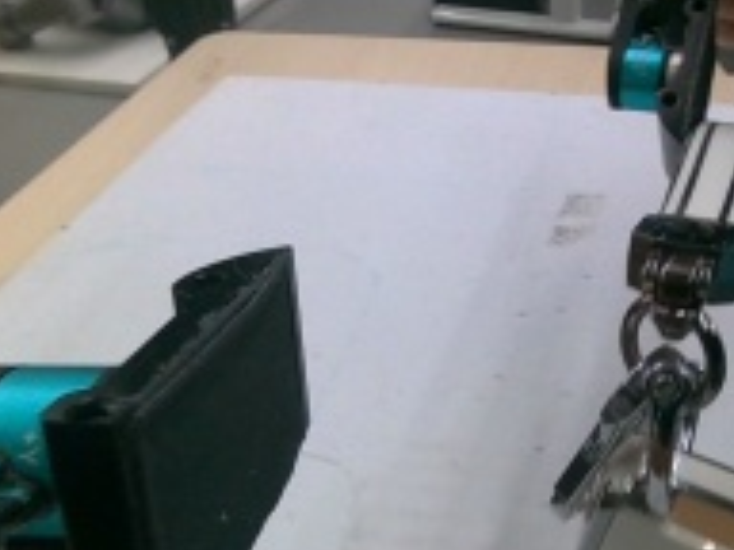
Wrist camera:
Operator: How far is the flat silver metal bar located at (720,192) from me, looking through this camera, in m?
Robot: 0.151
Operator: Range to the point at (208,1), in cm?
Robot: 145.8
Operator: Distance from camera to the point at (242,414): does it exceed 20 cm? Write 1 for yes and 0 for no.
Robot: 0
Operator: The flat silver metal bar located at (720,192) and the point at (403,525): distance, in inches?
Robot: 8.5
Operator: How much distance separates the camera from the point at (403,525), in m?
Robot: 0.328
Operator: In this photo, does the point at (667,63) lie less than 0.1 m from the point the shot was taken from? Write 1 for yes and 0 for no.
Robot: 0
